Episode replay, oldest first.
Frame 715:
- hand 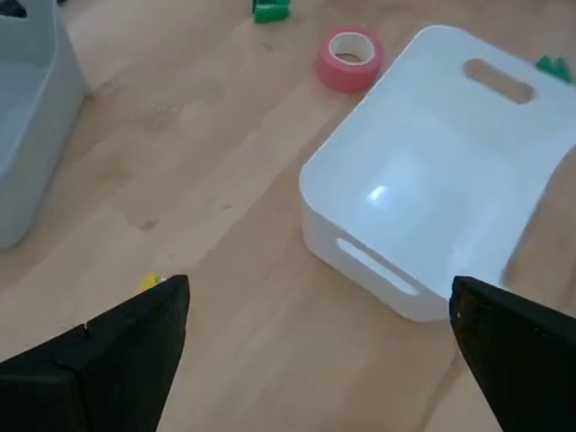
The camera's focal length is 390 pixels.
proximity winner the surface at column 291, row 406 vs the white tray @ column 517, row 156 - The surface at column 291, row 406.
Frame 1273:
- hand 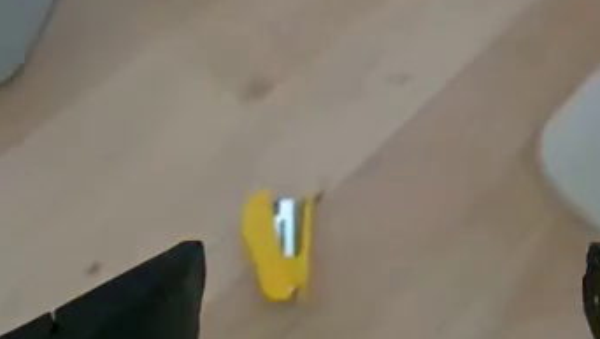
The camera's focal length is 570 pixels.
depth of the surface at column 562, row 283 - 0.22 meters.
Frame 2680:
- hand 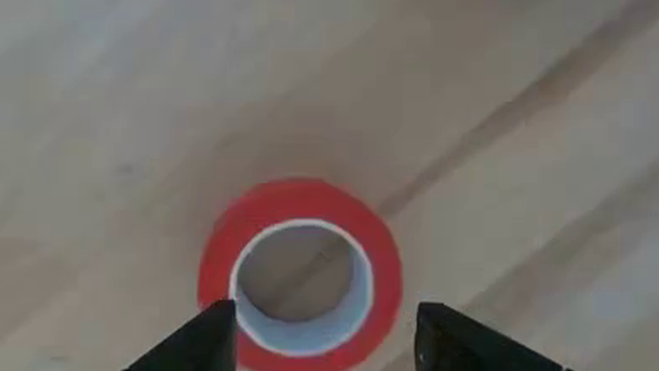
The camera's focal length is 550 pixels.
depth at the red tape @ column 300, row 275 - 0.19 meters.
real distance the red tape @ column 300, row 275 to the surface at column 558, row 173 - 0.09 meters.
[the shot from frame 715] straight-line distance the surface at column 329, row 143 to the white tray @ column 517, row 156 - 0.19 meters.
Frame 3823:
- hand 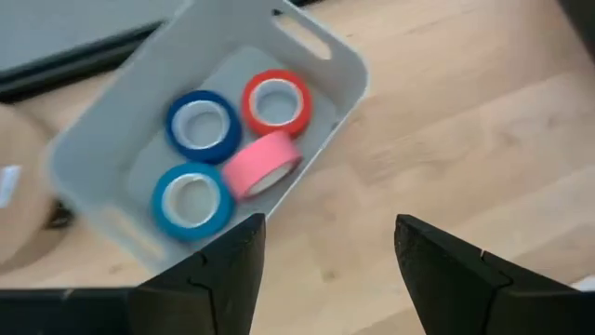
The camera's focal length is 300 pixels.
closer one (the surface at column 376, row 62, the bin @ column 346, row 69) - The bin @ column 346, row 69.
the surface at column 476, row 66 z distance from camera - 0.29 meters.
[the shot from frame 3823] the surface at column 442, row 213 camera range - 0.27 meters.
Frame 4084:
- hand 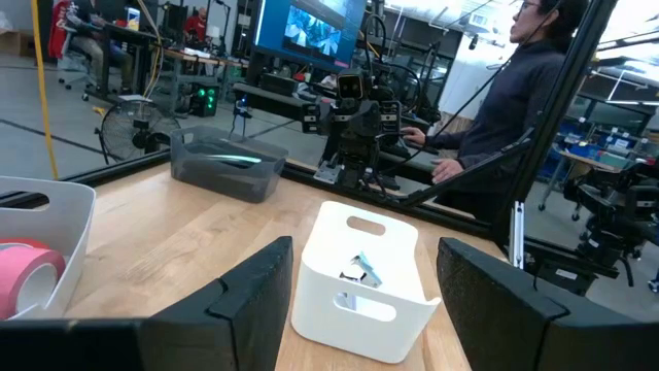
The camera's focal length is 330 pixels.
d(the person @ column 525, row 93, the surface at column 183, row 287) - 0.91 meters.
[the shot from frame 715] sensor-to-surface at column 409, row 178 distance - 0.33 meters.
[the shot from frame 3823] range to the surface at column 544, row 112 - 0.29 meters.
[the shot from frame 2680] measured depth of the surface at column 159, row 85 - 0.17 meters.
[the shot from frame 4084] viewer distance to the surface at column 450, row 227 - 0.77 meters.
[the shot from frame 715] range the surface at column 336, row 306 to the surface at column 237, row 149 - 0.16 meters.
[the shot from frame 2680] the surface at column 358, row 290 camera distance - 0.18 meters.
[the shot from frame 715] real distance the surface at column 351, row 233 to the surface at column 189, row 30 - 0.29 meters.
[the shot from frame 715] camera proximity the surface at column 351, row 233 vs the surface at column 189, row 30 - The surface at column 351, row 233.
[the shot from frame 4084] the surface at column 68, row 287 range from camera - 0.27 meters.
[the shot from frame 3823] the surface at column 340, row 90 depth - 0.24 meters.
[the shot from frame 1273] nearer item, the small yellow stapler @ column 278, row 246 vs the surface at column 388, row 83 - The small yellow stapler @ column 278, row 246.
